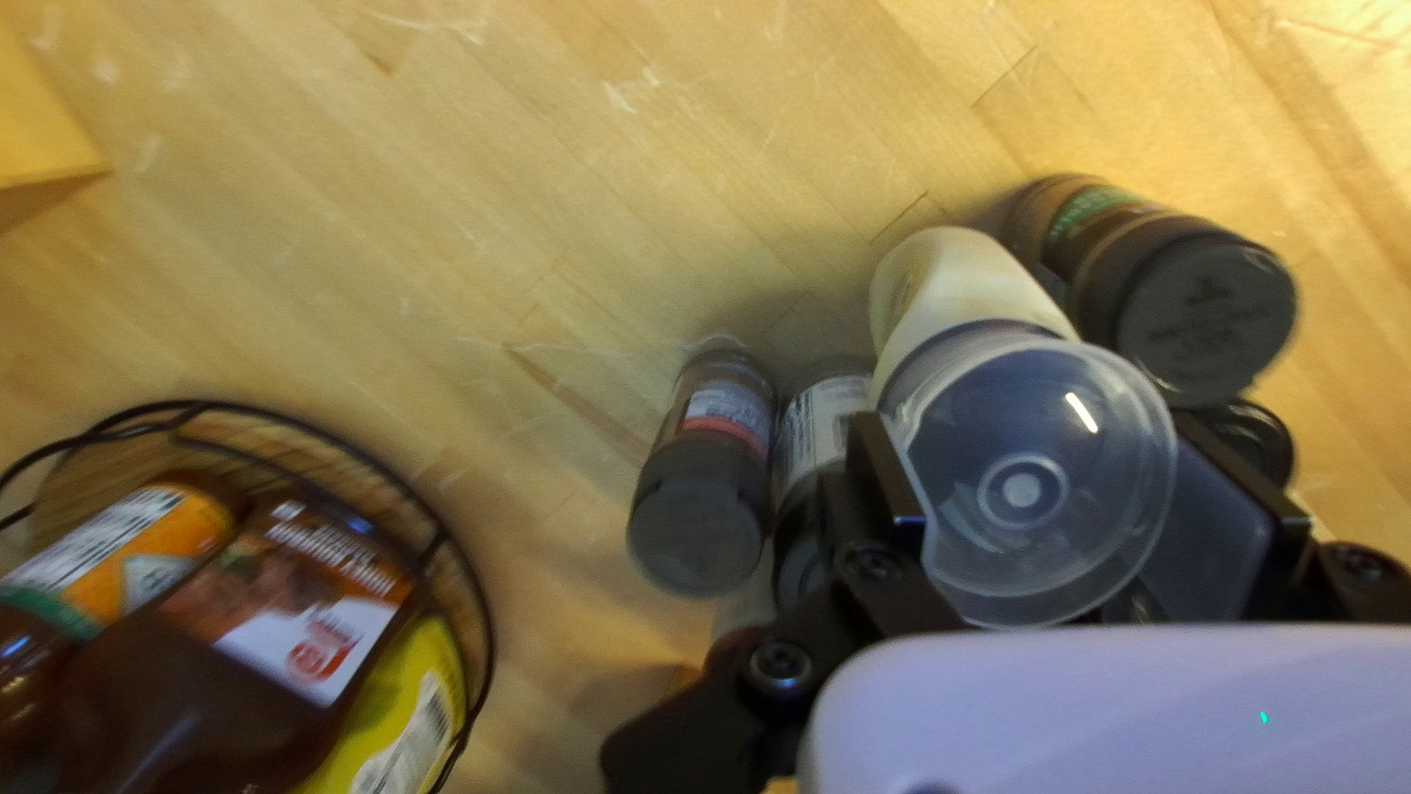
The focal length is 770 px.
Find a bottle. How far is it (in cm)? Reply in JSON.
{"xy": [698, 522], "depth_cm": 22.4}
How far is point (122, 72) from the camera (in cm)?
29.9
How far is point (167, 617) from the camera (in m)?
0.267
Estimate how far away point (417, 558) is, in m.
0.343
